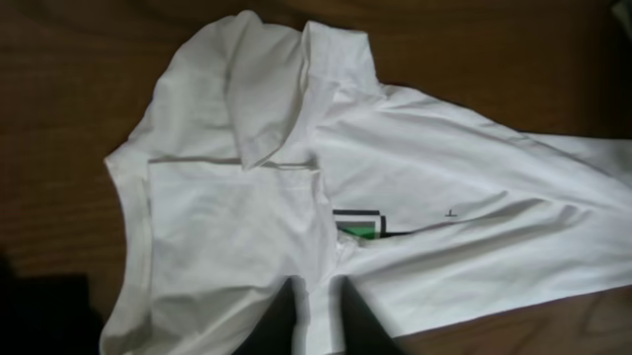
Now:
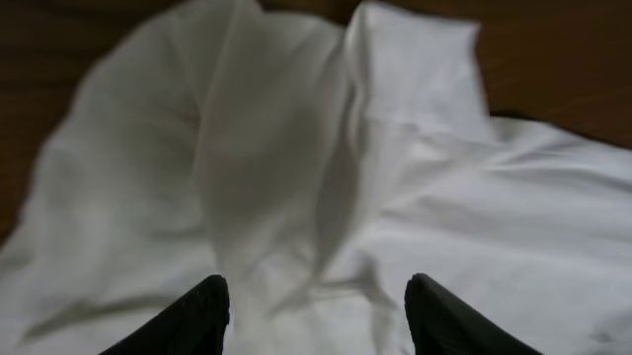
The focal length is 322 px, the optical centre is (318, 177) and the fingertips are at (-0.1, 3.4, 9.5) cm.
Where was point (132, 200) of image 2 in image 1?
[196, 110]
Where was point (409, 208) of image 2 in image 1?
[332, 126]
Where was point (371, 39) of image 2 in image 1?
[311, 38]
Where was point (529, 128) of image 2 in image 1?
[404, 90]
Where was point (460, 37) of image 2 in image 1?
[361, 39]
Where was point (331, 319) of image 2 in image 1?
[290, 181]
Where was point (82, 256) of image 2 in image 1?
[172, 133]
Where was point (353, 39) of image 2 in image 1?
[304, 38]
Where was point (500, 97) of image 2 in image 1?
[398, 75]
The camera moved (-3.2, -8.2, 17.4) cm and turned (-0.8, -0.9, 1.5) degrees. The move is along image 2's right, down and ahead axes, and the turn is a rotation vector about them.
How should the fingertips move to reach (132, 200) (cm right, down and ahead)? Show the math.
Match in image 1: (196, 110)
Lens distortion: small
With the camera's turn undone = (196, 110) rotated by (0.8, 0.9, -1.5) degrees = (200, 109)
Disparity in y = 109 - 200 = -91 px
Pixels from centre = 109 - 177 = -68 px
Depth = (focal length · move down - pixels from centre · move ahead) / disparity = (322 · (-8.2) - (-68) · 17.4) / (-91) = (-2640.4 - (-1183.2)) / (-91) = -1457.2 / (-91) = 16.0 cm
Right of the camera = (x - centre x) · depth / focal length = (132 - 318) · 16.0 / 322 = -9.2 cm
Down from the camera = (y - centre y) · depth / focal length = (200 - 177) · 16.0 / 322 = 1.1 cm
Offset = (right, down, depth) - fingertips = (-9.2, 1.1, 16.0) - (-0.1, 3.4, 9.5) = (-9.1, -2.3, 6.5) cm
Would the fingertips close on that exact spot? no
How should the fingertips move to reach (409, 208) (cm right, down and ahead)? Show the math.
Match in image 1: (332, 126)
Lens distortion: small
With the camera's turn undone = (332, 126) rotated by (0.8, 0.9, -1.5) degrees = (336, 121)
Disparity in y = 121 - 208 = -87 px
Pixels from centre = 121 - 177 = -56 px
Depth = (focal length · move down - pixels from centre · move ahead) / disparity = (322 · (-8.2) - (-56) · 17.4) / (-87) = (-2640.4 - (-974.4)) / (-87) = -1666 / (-87) = 19.1 cm
Right of the camera = (x - centre x) · depth / focal length = (409 - 318) · 19.1 / 322 = 5.4 cm
Down from the camera = (y - centre y) · depth / focal length = (208 - 177) · 19.1 / 322 = 1.8 cm
Offset = (right, down, depth) - fingertips = (5.4, 1.8, 19.1) - (-0.1, 3.4, 9.5) = (5.5, -1.6, 9.6) cm
Would the fingertips close on that exact spot? no
